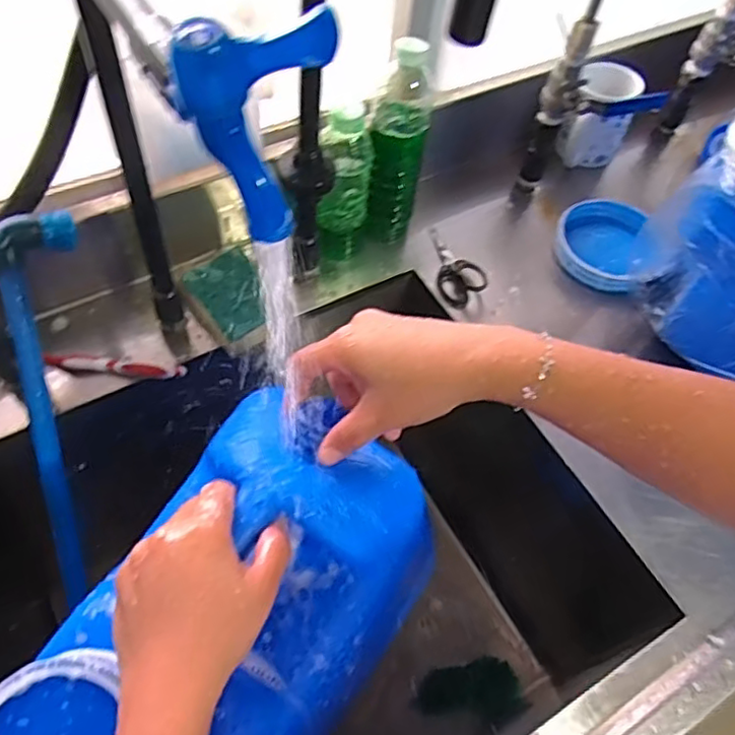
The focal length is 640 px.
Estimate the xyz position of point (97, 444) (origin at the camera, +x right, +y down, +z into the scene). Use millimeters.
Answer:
(-247, 70, 589)

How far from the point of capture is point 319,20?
23.7 cm

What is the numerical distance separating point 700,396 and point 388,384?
0.164m

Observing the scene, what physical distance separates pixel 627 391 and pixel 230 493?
9.19 inches

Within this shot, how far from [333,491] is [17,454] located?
0.327 metres

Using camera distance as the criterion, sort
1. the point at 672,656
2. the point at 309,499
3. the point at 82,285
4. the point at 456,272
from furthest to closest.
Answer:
1. the point at 456,272
2. the point at 82,285
3. the point at 672,656
4. the point at 309,499

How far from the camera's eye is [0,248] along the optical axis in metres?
0.531

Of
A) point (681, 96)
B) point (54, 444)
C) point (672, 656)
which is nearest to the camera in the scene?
point (672, 656)

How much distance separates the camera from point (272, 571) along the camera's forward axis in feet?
1.205

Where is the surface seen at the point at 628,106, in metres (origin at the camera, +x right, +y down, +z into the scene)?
(0.278, -0.278, 0.686)

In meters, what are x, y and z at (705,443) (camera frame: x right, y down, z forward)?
(0.172, 0.039, 0.328)

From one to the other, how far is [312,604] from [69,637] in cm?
15.2

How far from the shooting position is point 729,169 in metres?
0.523

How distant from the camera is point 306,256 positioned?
26.61 inches

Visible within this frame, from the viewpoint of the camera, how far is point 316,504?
0.395m

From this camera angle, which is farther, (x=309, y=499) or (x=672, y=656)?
(x=672, y=656)

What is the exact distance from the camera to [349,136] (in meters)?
0.596

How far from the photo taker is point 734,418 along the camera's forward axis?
0.325 metres

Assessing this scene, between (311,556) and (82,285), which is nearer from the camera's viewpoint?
(311,556)

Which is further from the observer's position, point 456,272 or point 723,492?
point 456,272

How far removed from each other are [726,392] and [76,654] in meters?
0.386

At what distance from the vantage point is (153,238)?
55.0 cm

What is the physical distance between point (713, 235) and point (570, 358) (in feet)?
1.001
